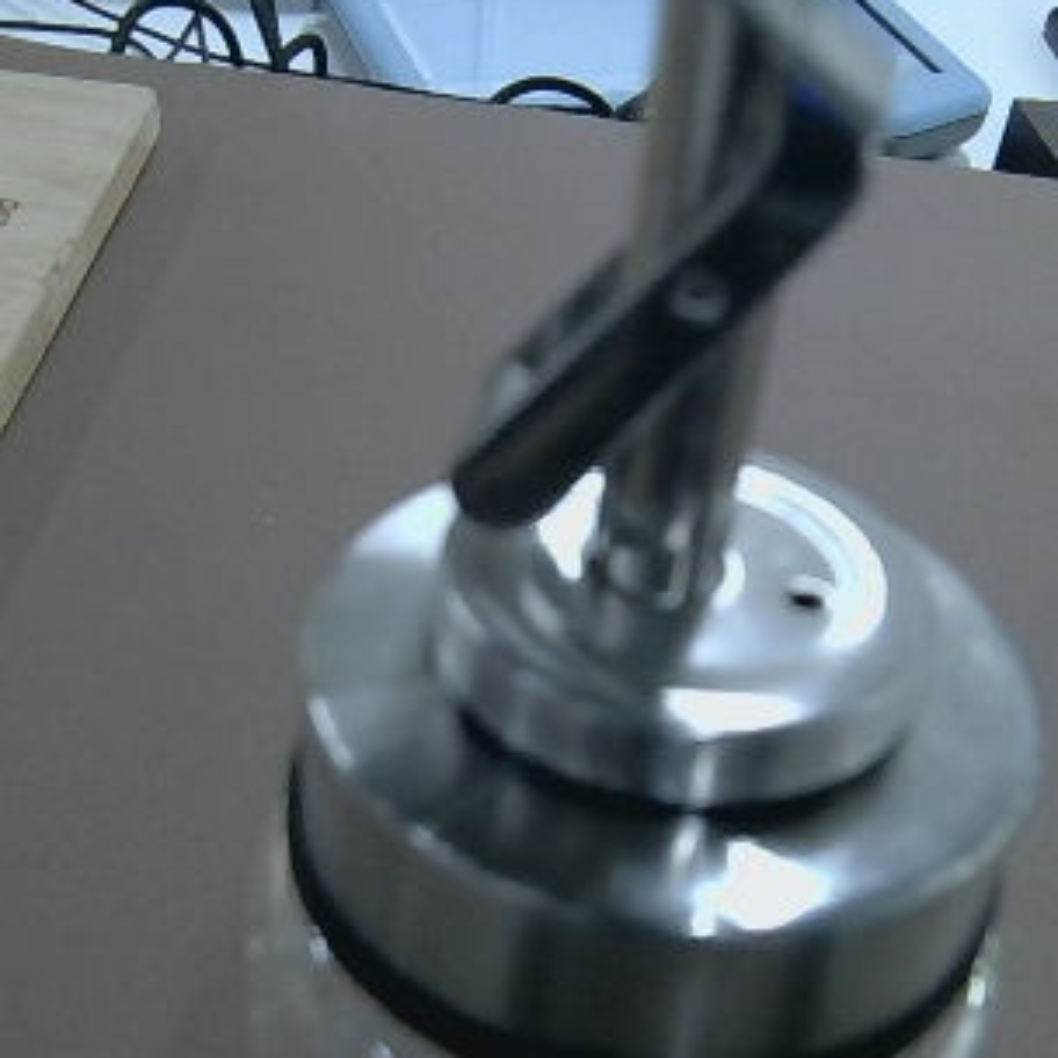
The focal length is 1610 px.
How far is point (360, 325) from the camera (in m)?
0.449
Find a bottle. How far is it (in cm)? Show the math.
Pixel: (659, 791)
Edges: (304, 728), (1004, 846)
Size in the image = sqrt((1004 - 304)^2 + (846 - 728)^2) = 710 px
True size: about 4.6 cm
Depth = focal length * true size / size in the image = 1610 * 4.6 / 710 = 10.4 cm
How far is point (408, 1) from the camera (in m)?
0.808
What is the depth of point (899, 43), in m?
0.817
